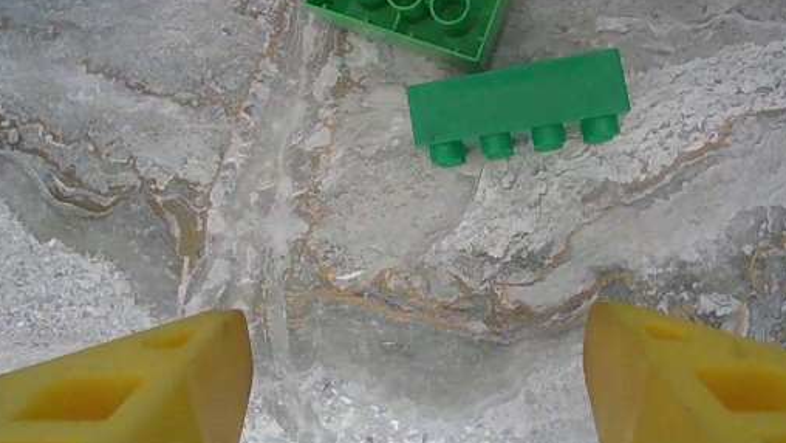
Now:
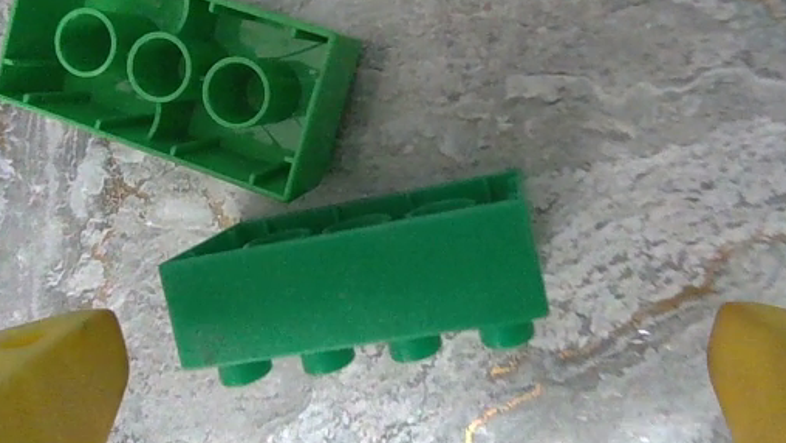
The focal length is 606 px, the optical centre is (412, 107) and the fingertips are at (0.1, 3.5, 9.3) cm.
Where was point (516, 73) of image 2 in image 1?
[602, 16]
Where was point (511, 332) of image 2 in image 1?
[607, 121]
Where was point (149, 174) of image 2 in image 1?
[368, 73]
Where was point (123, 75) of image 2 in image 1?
out of view
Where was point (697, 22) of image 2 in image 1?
out of view
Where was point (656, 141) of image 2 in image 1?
[687, 55]
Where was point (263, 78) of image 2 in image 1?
out of view
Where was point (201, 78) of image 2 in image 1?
[426, 0]
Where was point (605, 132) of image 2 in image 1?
[656, 50]
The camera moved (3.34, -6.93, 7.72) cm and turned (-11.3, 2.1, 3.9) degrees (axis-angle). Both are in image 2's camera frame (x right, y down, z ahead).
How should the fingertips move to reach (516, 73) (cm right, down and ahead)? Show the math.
In image 1: (602, 16)
Lens distortion: small
Corrected for the turn = (602, 16) rotated by (11.3, -2.1, -3.9) degrees = (576, -123)
Shift in y = -123 − 73 = -196 px
Pixels from centre = -123 − 107 = -230 px
Depth = (focal length × move down − pixels from centre × move ahead) / shift = (606 × (-6.93) − (-230) × 7.72) / (-196) = (-4199.58 − (-1775.6)) / (-196) = -2423.98 / (-196) = 12.4 cm
Right of the camera = (x − centre x) × depth / focal length = (516 − 412) × 12.4 / 606 = 2.1 cm
Down from the camera = (y − centre y) × depth / focal length = (73 − 107) × 12.4 / 606 = -0.7 cm
Offset = (right, down, depth) − fingertips = (2.1, -0.7, 12.4) − (0.1, 3.5, 9.3) = (2.0, -4.2, 3.1) cm
Would closing now pinch that exact spot? no
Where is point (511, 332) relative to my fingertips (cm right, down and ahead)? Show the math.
In image 1: (607, 121)
Lens distortion: small
Corrected for the turn = (607, 121) rotated by (11.3, -2.1, -3.9) degrees = (582, -12)
Shift in y = -12 − 332 = -344 px
Pixels from centre = -12 − 107 = -119 px
Depth = (focal length × move down − pixels from centre × move ahead) / shift = (606 × (-6.93) − (-119) × 7.72) / (-344) = (-4199.58 − (-918.68)) / (-344) = -3280.9 / (-344) = 9.5 cm
Right of the camera = (x − centre x) × depth / focal length = (511 − 412) × 9.5 / 606 = 1.6 cm
Down from the camera = (y − centre y) × depth / focal length = (332 − 107) × 9.5 / 606 = 3.5 cm
Offset = (right, down, depth) − fingertips = (1.6, 3.5, 9.5) − (0.1, 3.5, 9.3) = (1.5, 0.0, 0.2) cm
Would closing now pinch that exact spot? yes
